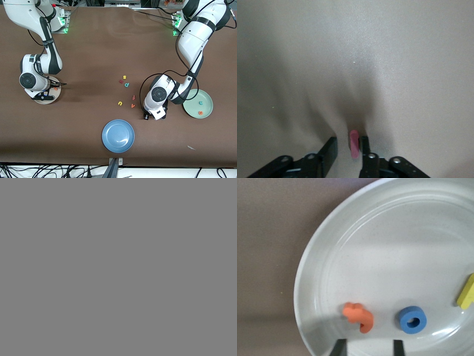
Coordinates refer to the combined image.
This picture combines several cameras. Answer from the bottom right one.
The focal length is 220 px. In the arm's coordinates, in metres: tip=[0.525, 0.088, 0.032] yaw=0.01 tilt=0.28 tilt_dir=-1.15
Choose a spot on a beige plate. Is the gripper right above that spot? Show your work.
Beige plate: pixel (389, 235)
Where the gripper would land: (368, 332)
Error right in the image ≈ 0.019 m
Error up in the image ≈ 0.084 m
Image right, in the arm's axes = (cos(yaw), sin(yaw)) = (cos(0.01), sin(0.01)) = (1.000, 0.010)
Image up, in the arm's axes = (-sin(yaw), cos(yaw)) = (-0.010, 1.000)
Move = error right × image right + error up × image up = 0.019 × (1.000, 0.010) + 0.084 × (-0.010, 1.000) = (0.018, 0.084) m
Target = tip + move = (0.525, 0.088) + (0.018, 0.084) = (0.543, 0.172) m
Distance to move = √(0.018² + 0.084²) = 0.086 m
Lined up (within 0.02 m)? 0.086 ≥ 0.02, so no
